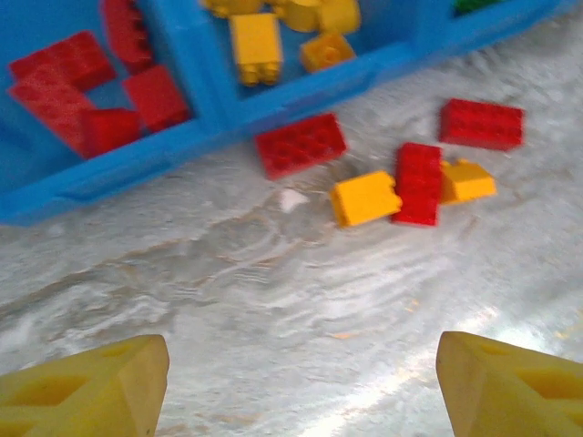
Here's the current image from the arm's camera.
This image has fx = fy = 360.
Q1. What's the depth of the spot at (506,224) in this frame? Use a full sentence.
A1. The picture puts the spot at (506,224) at a depth of 11.7 in.

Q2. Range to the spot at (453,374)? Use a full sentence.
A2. From the viewpoint of this photo, the spot at (453,374) is 3.3 in away.

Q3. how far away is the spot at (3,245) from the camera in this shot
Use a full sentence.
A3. Relative to the camera, the spot at (3,245) sits at a depth of 10.3 in.

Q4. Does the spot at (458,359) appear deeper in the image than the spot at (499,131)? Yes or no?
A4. No.

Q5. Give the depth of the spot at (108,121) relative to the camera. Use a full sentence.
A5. The spot at (108,121) has a depth from the camera of 9.3 in.

